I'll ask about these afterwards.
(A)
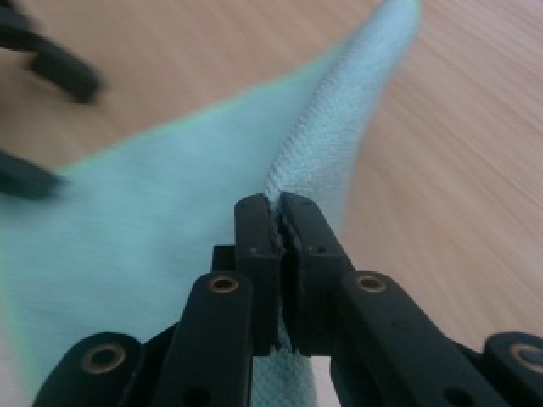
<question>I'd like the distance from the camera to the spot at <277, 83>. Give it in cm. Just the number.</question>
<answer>23.2</answer>
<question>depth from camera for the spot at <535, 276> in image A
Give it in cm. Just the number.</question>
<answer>18.6</answer>
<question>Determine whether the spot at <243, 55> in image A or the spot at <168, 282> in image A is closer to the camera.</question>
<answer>spot at <168, 282> in image A</answer>
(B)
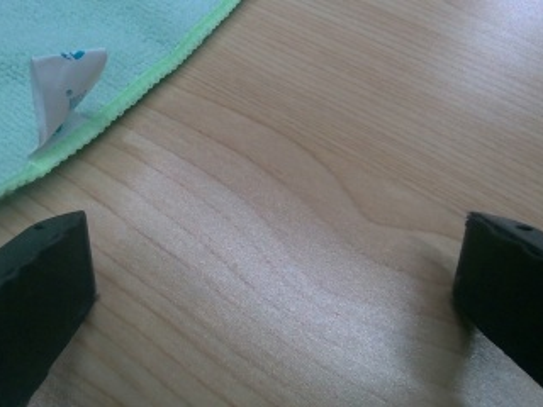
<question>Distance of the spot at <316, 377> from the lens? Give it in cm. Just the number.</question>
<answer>9.0</answer>
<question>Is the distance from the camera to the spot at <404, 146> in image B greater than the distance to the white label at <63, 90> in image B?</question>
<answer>Yep.</answer>
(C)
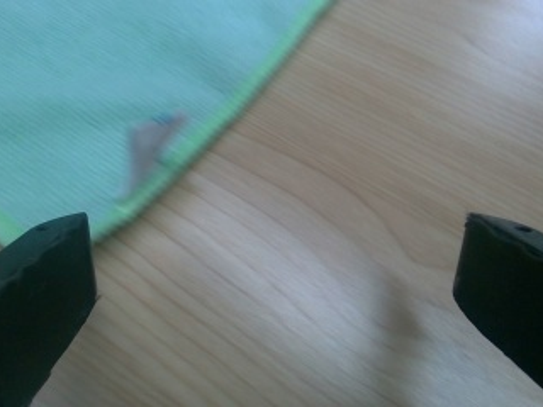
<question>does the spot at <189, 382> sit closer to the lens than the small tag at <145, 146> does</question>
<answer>Yep.</answer>
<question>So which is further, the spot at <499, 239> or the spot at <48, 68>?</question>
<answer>spot at <48, 68></answer>
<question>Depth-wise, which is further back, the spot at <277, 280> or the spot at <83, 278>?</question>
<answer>spot at <277, 280></answer>
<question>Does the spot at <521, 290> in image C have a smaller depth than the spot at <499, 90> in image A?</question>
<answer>Yep.</answer>
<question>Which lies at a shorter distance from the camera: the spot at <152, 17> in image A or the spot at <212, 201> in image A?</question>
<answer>spot at <212, 201> in image A</answer>
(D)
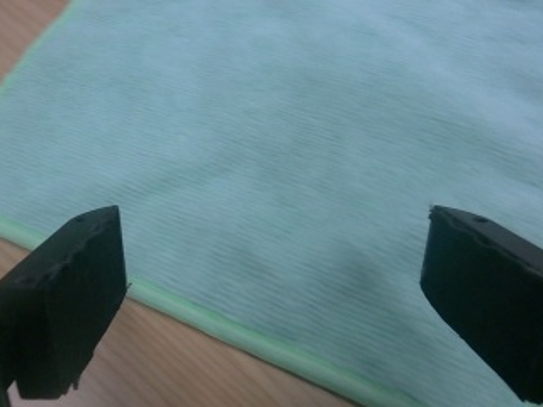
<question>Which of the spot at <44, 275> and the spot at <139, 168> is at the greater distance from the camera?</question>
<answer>spot at <139, 168></answer>
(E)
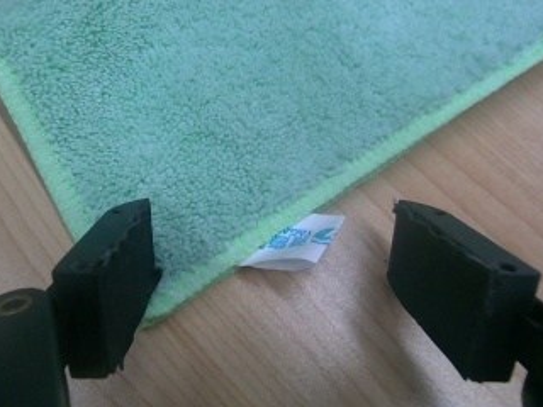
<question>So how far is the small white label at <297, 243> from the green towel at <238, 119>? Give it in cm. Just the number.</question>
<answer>4.0</answer>
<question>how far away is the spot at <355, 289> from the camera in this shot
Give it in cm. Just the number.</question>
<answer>10.7</answer>
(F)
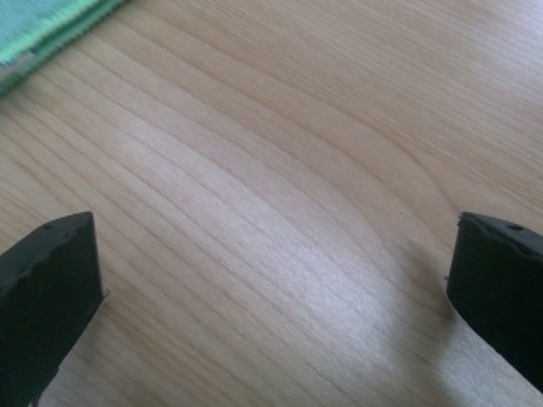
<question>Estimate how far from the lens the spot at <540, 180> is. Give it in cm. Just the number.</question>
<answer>12.2</answer>
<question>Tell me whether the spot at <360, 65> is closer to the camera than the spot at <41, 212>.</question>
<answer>Nope.</answer>
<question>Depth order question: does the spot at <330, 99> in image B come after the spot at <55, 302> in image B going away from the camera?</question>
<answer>Yep.</answer>
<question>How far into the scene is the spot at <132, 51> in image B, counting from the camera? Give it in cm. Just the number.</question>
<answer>13.0</answer>
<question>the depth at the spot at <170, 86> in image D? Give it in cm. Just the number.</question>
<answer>17.2</answer>
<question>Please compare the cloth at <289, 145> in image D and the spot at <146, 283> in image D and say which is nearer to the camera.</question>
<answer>spot at <146, 283> in image D</answer>
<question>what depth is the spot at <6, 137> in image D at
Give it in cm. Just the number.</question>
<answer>16.1</answer>
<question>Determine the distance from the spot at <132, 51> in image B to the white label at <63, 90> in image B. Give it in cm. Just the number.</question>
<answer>4.1</answer>
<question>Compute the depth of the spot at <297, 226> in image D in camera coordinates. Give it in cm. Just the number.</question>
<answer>14.1</answer>
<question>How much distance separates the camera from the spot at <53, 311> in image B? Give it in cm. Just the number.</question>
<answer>6.6</answer>
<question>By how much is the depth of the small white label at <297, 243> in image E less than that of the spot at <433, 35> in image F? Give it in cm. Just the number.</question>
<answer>4.7</answer>
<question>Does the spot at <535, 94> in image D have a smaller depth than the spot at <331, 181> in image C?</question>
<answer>Nope.</answer>
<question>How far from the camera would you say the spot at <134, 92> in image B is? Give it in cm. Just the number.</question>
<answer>12.3</answer>
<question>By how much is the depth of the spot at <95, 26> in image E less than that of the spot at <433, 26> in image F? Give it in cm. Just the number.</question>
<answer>2.1</answer>
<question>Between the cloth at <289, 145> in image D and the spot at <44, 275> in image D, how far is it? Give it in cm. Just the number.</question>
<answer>11.4</answer>
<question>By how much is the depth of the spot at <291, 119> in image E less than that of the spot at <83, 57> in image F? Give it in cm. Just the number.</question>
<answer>2.2</answer>
